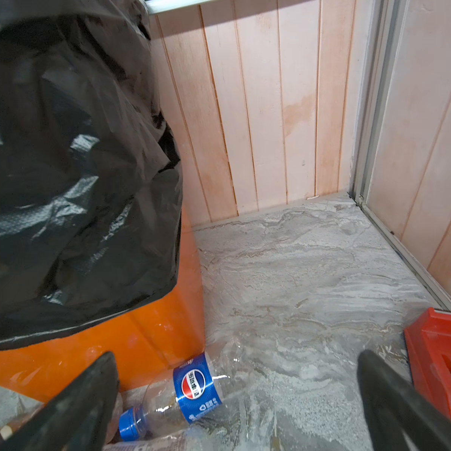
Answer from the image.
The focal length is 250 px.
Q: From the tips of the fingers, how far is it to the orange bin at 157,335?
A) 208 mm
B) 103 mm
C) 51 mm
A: A)
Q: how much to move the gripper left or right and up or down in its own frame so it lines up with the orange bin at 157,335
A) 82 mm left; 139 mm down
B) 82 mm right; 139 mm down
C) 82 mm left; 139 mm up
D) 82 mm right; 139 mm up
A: A)
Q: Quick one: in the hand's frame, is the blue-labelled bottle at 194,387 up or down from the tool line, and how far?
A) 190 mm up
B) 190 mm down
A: B)
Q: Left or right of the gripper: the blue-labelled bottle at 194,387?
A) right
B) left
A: B)
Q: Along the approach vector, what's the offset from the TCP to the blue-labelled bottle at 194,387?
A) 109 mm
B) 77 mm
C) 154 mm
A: A)
